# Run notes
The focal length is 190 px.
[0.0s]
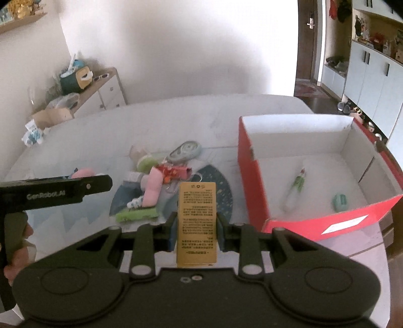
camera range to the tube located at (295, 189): 29.9 centimeters
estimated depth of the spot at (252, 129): 30.7 centimeters
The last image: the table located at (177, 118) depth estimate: 48.9 centimeters
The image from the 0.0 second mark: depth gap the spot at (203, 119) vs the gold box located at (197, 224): 35.2 centimeters
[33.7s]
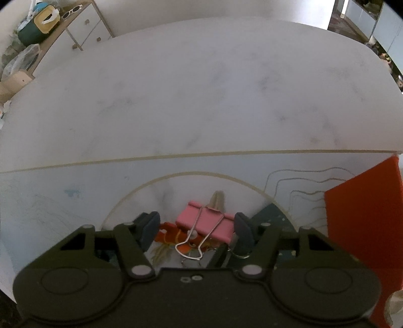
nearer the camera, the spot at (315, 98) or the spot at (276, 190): the spot at (276, 190)
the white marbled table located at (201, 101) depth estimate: 21.6 centimeters
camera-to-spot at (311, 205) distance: 16.9 centimeters
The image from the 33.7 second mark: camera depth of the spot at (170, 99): 22.1 centimeters
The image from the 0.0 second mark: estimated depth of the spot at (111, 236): 7.8 centimeters
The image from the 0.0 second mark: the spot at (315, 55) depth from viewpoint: 216.1 centimeters
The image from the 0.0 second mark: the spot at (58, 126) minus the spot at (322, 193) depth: 28.4 centimeters
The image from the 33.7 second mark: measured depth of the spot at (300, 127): 19.3 centimeters
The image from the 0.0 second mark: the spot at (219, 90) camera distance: 108.1 centimeters
